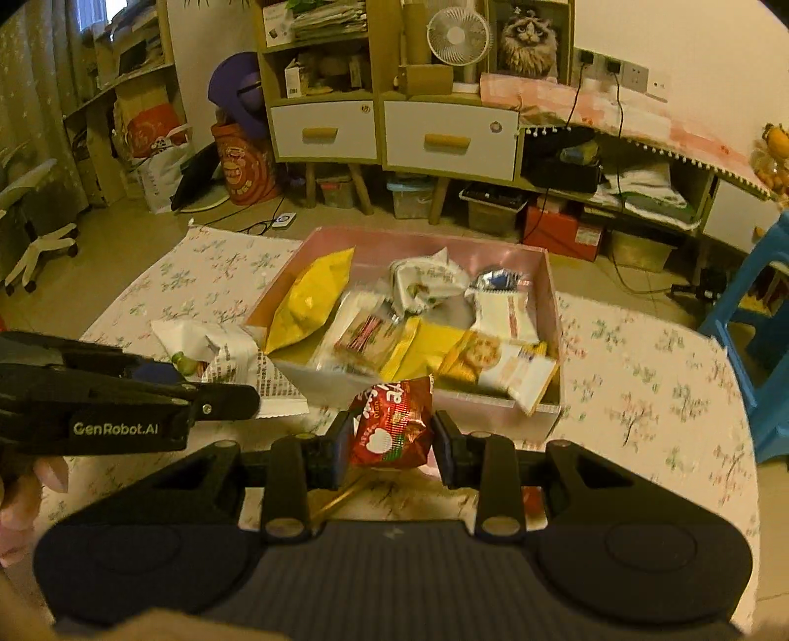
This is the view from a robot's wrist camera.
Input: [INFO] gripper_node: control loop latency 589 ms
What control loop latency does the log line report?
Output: 589 ms
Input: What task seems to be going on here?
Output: sorting snack packets with grippers
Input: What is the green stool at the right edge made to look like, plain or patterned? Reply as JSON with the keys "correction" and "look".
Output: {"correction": "the stool is blue, not green", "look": "plain"}
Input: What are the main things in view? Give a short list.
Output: grippers, snack packets, pink box, floral tablecloth, fan, cabinet, blue stool
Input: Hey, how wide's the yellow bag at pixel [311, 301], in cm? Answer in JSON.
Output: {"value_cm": 4}
